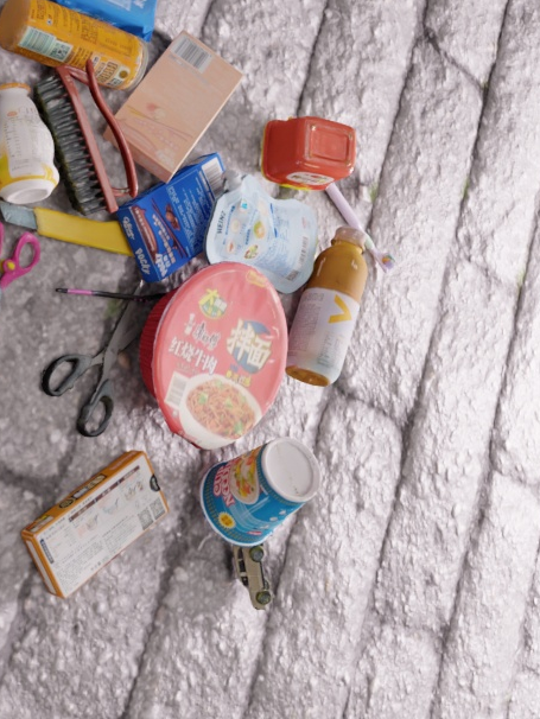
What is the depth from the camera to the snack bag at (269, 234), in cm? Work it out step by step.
Opposite edges: (213, 210), (317, 254)
True size across the line of sight ≈ 12.4 cm
Size in pixels = √((317 - 213)² + (254 - 210)²) = 113 px
Focal length ≈ 1090 px
Depth = focal length × true size / size in pixels = 1090 × 12.4 / 113 = 119.6 cm
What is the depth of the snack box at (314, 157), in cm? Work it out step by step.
Opposite edges: (261, 153), (356, 153)
True size across the line of sight ≈ 10.8 cm
Size in pixels = 356 - 261 = 95 px
Depth = focal length × true size / size in pixels = 1090 × 10.8 / 95 = 123.9 cm
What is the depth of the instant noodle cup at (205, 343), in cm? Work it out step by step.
Opposite edges: (213, 264), (213, 449)
True size across the line of sight ≈ 19.3 cm
Size in pixels = 449 - 264 = 185 px
Depth = focal length × true size / size in pixels = 1090 × 19.3 / 185 = 113.7 cm
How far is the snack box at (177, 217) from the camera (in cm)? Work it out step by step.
Opposite edges: (122, 231), (224, 169)
True size across the line of sight ≈ 12.6 cm
Size in pixels = √((224 - 122)² + (231 - 169)²) = 119 px
Depth = focal length × true size / size in pixels = 1090 × 12.6 / 119 = 115.4 cm
